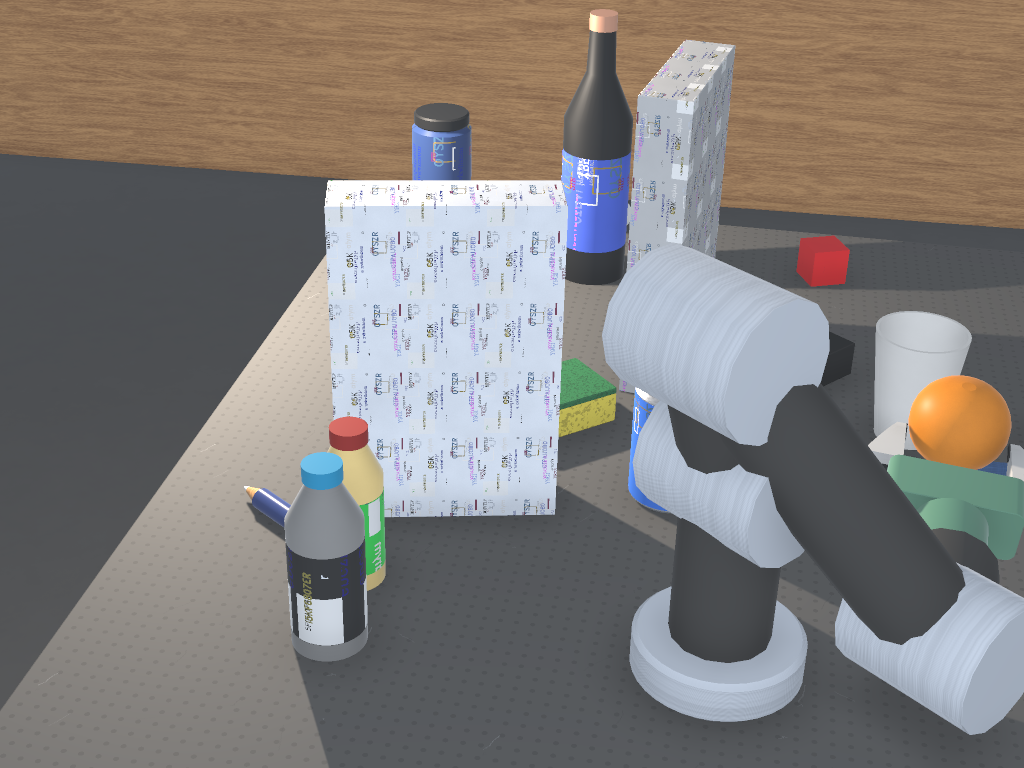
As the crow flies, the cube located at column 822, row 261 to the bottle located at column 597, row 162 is 0.29 m.
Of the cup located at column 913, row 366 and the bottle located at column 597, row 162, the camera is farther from the bottle.
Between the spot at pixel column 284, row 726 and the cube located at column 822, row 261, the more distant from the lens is the cube located at column 822, row 261.
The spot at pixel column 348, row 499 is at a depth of 1.08 m.
